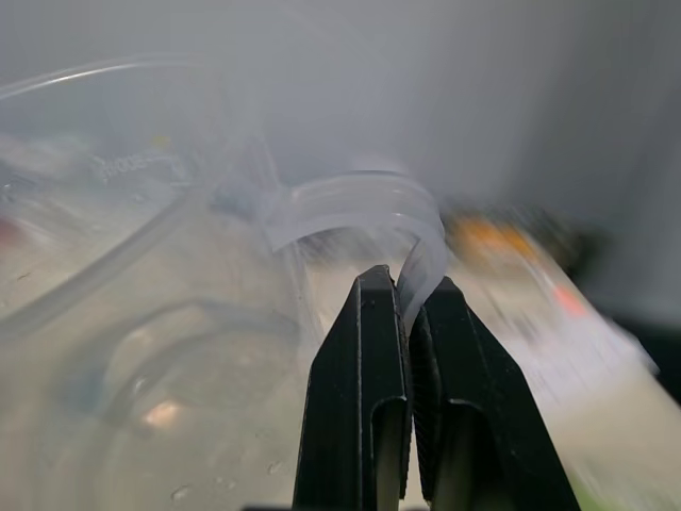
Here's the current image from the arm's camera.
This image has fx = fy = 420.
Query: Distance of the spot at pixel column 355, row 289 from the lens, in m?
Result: 0.084 metres.
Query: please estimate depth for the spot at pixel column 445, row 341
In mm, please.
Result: 66 millimetres.
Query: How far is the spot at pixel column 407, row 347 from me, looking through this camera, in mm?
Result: 68 millimetres.
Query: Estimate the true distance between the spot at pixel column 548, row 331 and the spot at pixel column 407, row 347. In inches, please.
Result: 16.0 inches.
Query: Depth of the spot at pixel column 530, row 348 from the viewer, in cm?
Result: 39.0 centimetres.
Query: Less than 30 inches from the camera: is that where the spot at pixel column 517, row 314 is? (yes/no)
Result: Yes.
